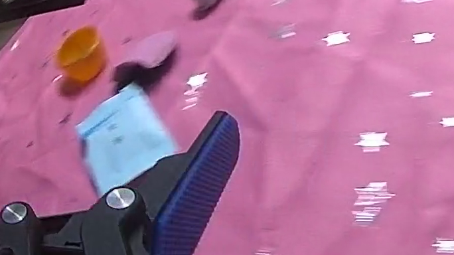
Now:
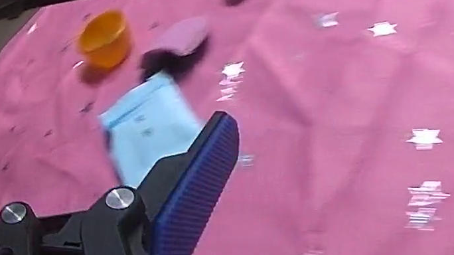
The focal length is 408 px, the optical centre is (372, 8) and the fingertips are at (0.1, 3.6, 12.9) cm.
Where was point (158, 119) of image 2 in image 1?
[128, 127]
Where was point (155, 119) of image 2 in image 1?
[125, 128]
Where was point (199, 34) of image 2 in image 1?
[167, 48]
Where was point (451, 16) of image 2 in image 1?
[403, 23]
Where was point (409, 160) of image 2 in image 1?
[357, 162]
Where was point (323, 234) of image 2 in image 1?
[276, 232]
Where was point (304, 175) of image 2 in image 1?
[259, 178]
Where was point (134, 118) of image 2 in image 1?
[106, 127]
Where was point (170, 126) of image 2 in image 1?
[139, 134]
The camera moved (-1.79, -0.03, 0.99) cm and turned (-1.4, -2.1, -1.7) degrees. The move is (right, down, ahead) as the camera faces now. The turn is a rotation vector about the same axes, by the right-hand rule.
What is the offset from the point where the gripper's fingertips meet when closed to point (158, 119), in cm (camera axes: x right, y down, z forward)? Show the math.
Match in image 1: (128, 127)
Lens distortion: too large to triangulate
Depth by eye ≈ 18.2 cm
Right of the camera ≈ -10.9 cm
Down from the camera ≈ 5.7 cm
Offset = (right, down, depth) - fingertips = (-10.9, 5.7, 18.2) - (0.1, 3.6, 12.9) = (-11.0, 2.1, 5.3) cm
Between the fingers? no
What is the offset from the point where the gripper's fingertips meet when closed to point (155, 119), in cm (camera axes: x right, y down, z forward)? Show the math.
Match in image 1: (125, 128)
Lens distortion: too large to triangulate
Depth by eye ≈ 18.2 cm
Right of the camera ≈ -11.1 cm
Down from the camera ≈ 5.7 cm
Offset = (right, down, depth) - fingertips = (-11.1, 5.7, 18.2) - (0.1, 3.6, 12.9) = (-11.2, 2.1, 5.3) cm
Between the fingers? no
